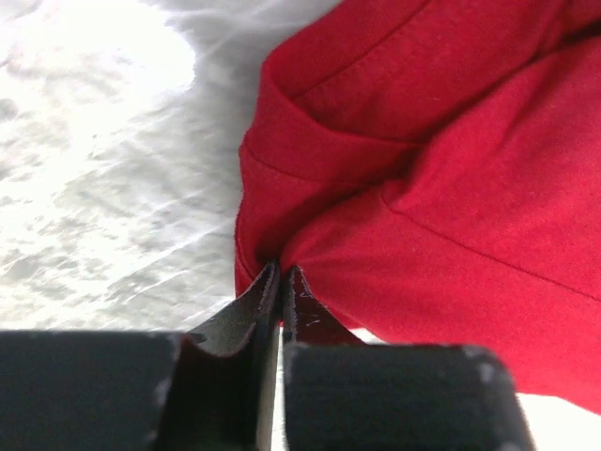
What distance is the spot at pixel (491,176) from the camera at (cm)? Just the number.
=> 13.1
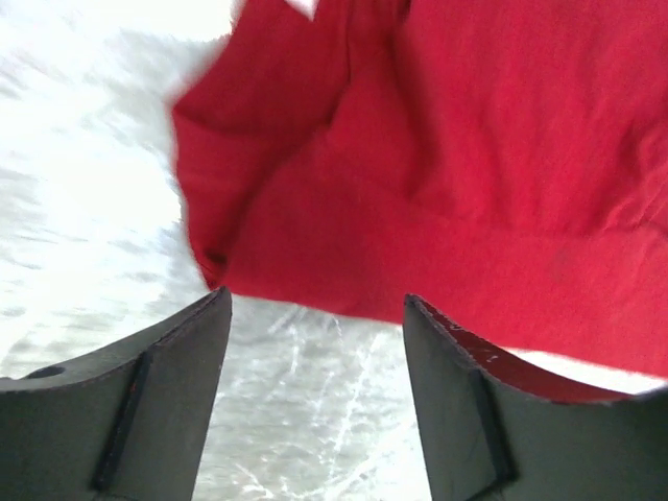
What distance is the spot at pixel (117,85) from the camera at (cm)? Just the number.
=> 16.8
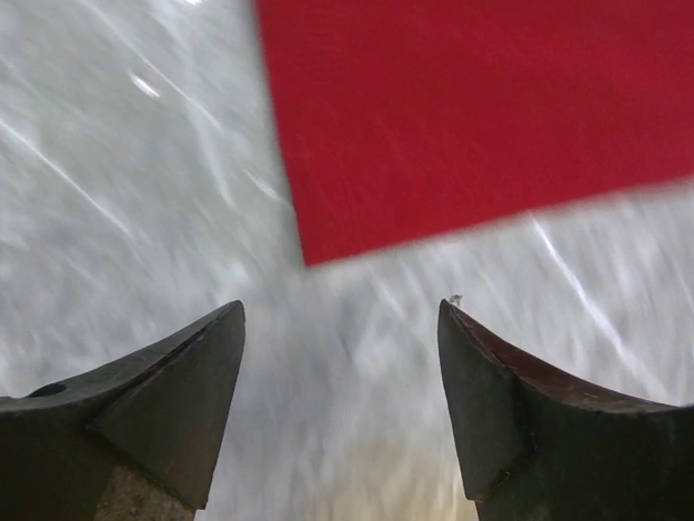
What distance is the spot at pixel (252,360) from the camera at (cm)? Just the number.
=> 19.5
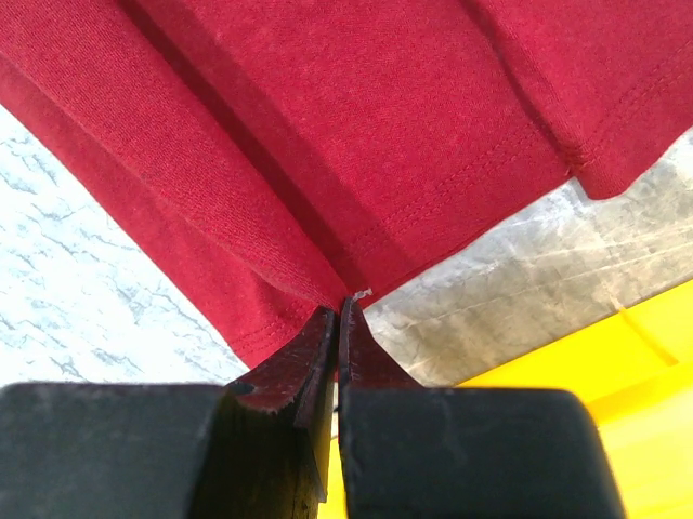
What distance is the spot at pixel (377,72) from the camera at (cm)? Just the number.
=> 14.8
